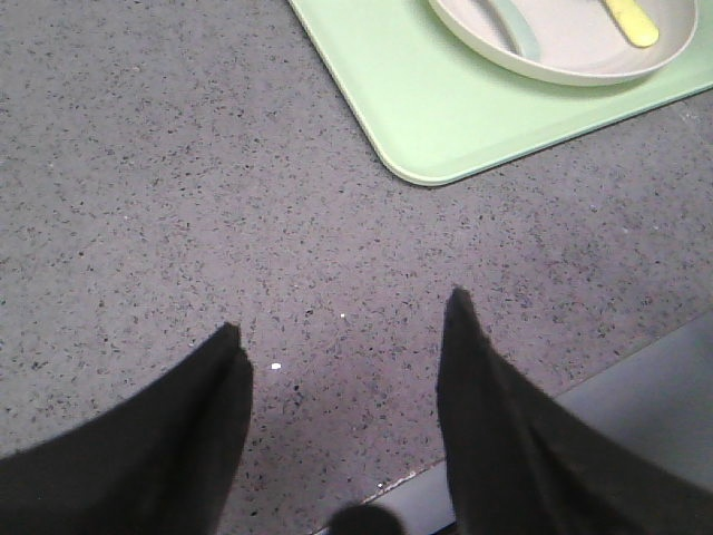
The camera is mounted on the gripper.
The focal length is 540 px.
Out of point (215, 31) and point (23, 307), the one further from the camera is point (215, 31).
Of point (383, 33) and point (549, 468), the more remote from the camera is point (383, 33).
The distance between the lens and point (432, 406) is 28.5cm.
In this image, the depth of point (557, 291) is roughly 32.7cm.
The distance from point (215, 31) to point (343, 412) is 27.9cm.
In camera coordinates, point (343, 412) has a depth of 27.9cm.
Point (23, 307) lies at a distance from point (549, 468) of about 28.8cm.
